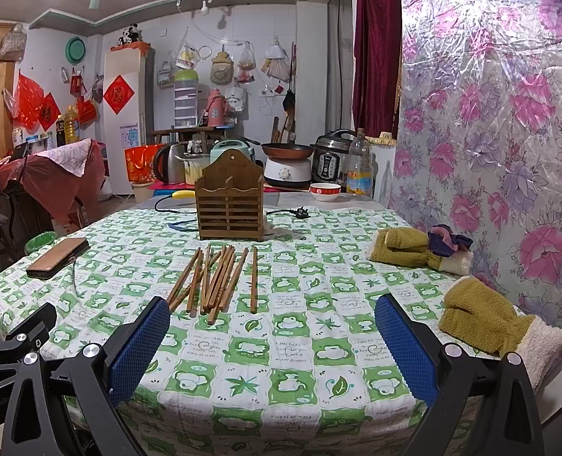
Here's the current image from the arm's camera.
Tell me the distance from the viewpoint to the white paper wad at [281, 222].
I don't see the white paper wad anywhere in the frame.

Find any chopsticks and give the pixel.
[215, 278]

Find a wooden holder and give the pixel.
[229, 203]

